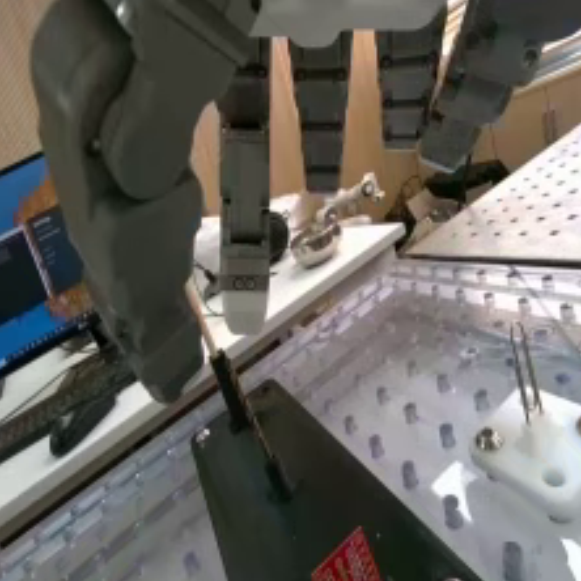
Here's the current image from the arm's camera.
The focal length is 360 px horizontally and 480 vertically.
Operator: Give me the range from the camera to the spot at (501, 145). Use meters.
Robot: 2.469m
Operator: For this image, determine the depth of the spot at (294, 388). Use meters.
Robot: 0.267m
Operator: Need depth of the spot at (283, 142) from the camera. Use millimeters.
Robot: 2636mm
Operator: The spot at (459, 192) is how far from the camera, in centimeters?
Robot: 223.5cm
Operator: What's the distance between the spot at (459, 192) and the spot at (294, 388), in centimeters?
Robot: 229.5cm
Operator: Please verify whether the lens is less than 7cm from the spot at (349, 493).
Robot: No
